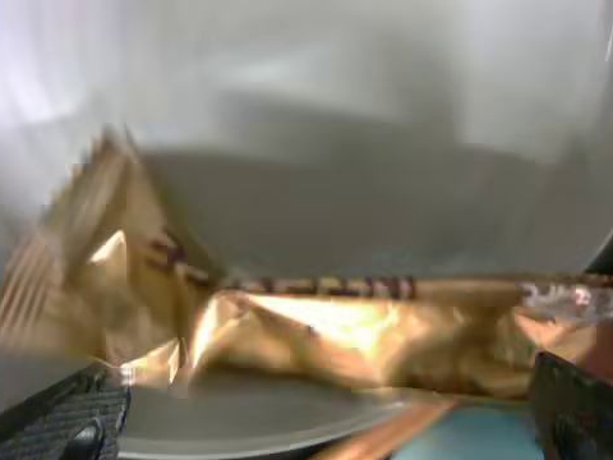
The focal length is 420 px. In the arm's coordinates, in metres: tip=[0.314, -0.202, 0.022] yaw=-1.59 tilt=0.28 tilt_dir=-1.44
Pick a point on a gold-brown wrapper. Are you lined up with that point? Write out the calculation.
Gold-brown wrapper: pixel (344, 326)
Spot straight below the gripper: (322, 363)
Offset right in the image ≈ 0.006 m
Offset up in the image ≈ 0.009 m
Image right, in the arm's axes = (cos(yaw), sin(yaw)) = (cos(-1.59), sin(-1.59)) = (-0.019, -1.000)
Image up, in the arm's axes = (-sin(yaw), cos(yaw)) = (1.000, -0.019)
Move = offset right * image right + offset up * image up = 0.006 * (-0.019, -1.000) + 0.009 * (1.000, -0.019) = (0.009, -0.006) m
Goal = tip + move = (0.314, -0.202) + (0.009, -0.006) = (0.323, -0.208) m
Distance to move = sqrt(0.009^2 + (-0.006)^2) = 0.011 m
Lined up (within 0.02 m)? 0.011 < 0.02, so yes
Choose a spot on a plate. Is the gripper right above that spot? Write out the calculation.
Plate: pixel (369, 115)
Spot straight below the gripper: (322, 363)
Offset right in the image ≈ 0.017 m
Offset up in the image ≈ 0.054 m
Image right, in the arm's axes = (cos(yaw), sin(yaw)) = (cos(-1.59), sin(-1.59)) = (-0.019, -1.000)
Image up, in the arm's axes = (-sin(yaw), cos(yaw)) = (1.000, -0.019)
Move = offset right * image right + offset up * image up = 0.017 * (-0.019, -1.000) + 0.054 * (1.000, -0.019) = (0.054, -0.018) m
Goal = tip + move = (0.314, -0.202) + (0.054, -0.018) = (0.368, -0.220) m
Distance to move = sqrt(0.054^2 + (-0.018)^2) = 0.057 m
Lined up (within 0.02 m)? 0.057 >= 0.02, so no
